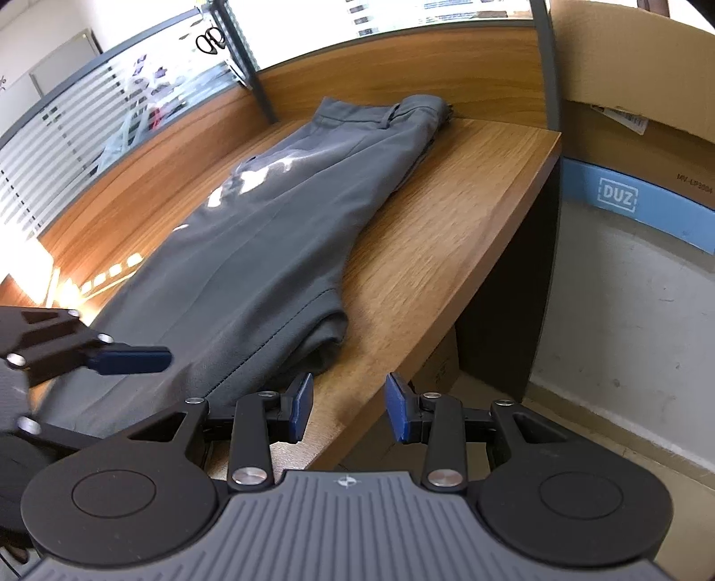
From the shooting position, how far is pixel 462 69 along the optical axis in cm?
30.6

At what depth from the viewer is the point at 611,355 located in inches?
18.05

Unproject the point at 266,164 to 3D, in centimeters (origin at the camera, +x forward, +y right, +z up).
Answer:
(37.6, -9.8, 16.6)

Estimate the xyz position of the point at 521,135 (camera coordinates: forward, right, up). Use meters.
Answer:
(0.283, 0.183, 0.172)

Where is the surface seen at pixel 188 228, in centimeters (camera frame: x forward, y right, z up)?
(35.5, -18.6, 8.5)

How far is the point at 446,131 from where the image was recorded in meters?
0.339

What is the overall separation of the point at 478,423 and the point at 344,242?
0.576ft

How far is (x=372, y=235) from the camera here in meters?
0.257

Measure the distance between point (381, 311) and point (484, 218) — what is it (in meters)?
0.106

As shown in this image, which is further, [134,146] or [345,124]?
[134,146]

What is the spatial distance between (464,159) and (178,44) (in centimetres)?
57.5

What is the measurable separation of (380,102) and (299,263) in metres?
0.355

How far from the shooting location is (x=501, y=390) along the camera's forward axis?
76.3 cm

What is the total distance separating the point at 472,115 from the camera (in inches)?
13.55

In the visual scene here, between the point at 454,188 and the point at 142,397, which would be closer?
the point at 142,397

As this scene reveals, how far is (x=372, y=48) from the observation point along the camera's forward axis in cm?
36.7

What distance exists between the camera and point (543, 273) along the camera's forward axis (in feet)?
1.363

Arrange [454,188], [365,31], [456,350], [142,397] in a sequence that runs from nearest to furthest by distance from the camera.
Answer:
[142,397]
[454,188]
[365,31]
[456,350]

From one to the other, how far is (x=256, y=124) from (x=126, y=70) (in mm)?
307

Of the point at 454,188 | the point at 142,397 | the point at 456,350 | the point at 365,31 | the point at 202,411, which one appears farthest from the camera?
the point at 456,350

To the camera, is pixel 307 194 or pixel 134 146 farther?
pixel 134 146

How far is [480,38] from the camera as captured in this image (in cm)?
25.7

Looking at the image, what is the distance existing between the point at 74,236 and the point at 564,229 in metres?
0.807
